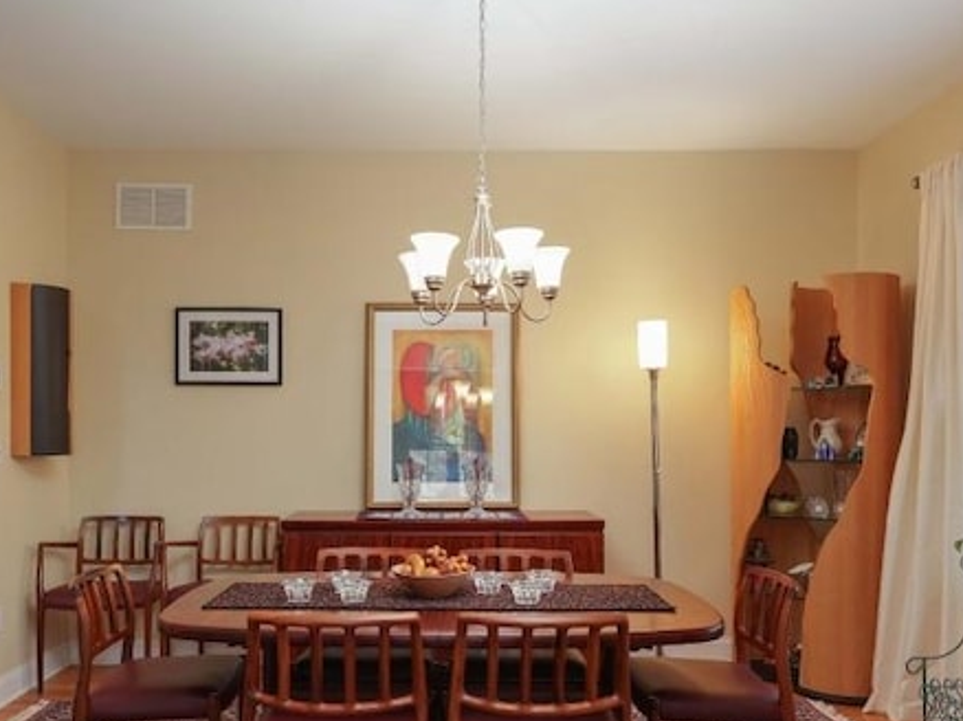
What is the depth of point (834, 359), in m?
4.141
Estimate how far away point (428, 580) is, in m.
2.695
